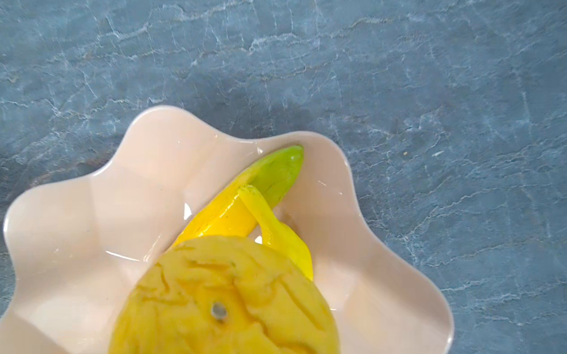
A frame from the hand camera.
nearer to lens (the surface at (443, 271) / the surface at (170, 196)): The surface at (170, 196)
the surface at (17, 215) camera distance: 14 cm
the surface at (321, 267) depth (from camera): 20 cm
